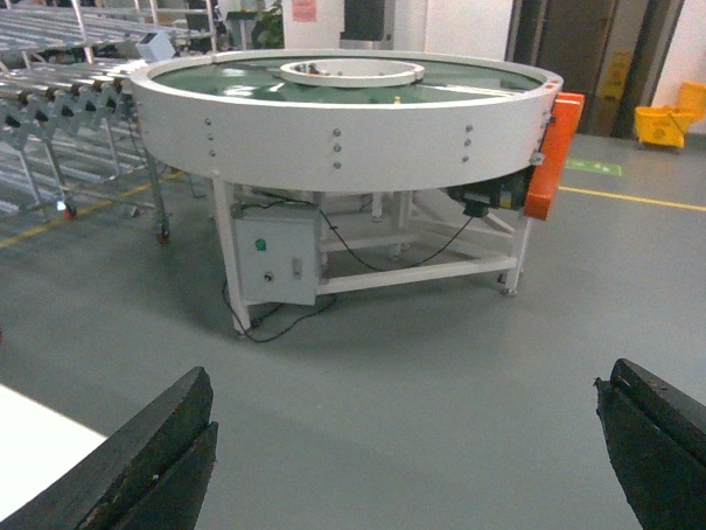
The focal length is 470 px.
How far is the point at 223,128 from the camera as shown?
134.7 cm

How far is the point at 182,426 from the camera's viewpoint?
0.279ft

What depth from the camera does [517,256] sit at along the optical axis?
1.929 meters

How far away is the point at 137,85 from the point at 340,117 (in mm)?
721

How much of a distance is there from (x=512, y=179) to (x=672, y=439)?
168.5cm

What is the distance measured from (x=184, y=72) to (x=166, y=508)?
7.406ft

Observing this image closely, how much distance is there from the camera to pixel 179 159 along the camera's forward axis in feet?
4.894

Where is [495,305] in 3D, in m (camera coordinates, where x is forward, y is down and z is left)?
(1.942, 0.168, -0.592)

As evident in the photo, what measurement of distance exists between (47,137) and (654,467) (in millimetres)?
2182

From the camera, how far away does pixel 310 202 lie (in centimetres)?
160.5

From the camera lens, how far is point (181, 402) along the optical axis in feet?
0.274

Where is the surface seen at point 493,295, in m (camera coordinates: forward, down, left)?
(2.007, 0.134, -0.601)

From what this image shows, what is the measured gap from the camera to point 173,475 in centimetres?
8.2

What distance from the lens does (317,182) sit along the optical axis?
53.23 inches

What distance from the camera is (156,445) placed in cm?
7.7

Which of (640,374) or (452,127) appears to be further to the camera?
(452,127)

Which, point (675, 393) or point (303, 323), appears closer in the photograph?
point (675, 393)

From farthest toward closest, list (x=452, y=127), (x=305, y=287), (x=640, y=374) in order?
(x=305, y=287) > (x=452, y=127) > (x=640, y=374)

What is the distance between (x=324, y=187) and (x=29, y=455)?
1053mm

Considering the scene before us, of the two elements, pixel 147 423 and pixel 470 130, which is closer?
pixel 147 423

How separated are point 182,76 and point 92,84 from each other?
14.98 inches

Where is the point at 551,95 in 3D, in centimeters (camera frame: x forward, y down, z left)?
(156.9, -57.1, -66.4)

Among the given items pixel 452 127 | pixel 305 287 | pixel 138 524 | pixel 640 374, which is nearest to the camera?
pixel 138 524
